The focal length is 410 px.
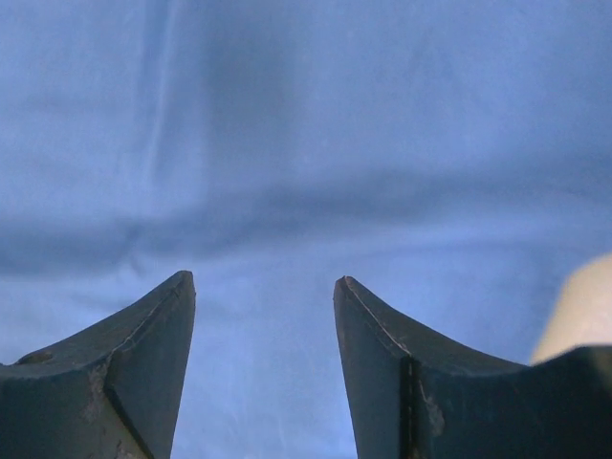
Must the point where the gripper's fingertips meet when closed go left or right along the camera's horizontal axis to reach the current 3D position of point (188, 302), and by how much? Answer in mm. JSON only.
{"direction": "left", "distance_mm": 24}

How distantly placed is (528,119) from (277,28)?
0.139 m

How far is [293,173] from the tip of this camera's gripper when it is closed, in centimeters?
8.7

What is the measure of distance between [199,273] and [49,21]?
143 mm

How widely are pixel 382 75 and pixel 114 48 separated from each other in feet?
0.418

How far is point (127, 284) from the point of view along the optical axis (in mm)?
235

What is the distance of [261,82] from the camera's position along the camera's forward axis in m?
0.199

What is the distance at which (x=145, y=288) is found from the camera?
9.36 inches

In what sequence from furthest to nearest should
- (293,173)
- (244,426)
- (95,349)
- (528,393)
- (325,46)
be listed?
(244,426)
(293,173)
(325,46)
(95,349)
(528,393)

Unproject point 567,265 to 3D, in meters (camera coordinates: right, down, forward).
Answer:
(0.164, 0.022, 0.273)

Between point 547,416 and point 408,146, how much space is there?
0.194 metres

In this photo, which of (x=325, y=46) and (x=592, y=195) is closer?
(x=325, y=46)

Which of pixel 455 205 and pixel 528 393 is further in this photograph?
pixel 455 205

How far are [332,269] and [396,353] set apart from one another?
16.9 cm

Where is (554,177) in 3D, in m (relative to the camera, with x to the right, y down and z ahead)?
(0.139, -0.029, 0.243)

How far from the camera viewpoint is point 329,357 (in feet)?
0.915

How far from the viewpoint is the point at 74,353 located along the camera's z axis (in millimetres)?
73

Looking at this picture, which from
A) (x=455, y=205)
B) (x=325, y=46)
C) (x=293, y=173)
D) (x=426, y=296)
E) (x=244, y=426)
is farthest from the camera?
(x=244, y=426)

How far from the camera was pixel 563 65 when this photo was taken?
0.716 feet

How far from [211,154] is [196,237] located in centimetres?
4.8

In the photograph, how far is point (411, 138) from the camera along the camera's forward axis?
0.728 feet

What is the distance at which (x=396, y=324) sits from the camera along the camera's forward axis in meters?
0.097

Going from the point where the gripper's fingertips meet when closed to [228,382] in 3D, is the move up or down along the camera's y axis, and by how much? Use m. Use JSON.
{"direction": "down", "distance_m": 0.086}

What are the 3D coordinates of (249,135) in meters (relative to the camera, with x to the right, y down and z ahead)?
(-0.029, -0.048, 0.208)

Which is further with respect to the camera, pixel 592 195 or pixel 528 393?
pixel 592 195

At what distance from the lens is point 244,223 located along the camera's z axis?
0.749 feet

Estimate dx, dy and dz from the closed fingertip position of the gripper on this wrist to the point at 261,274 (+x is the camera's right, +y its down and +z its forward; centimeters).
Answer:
(-1.1, 0.9, 9.6)
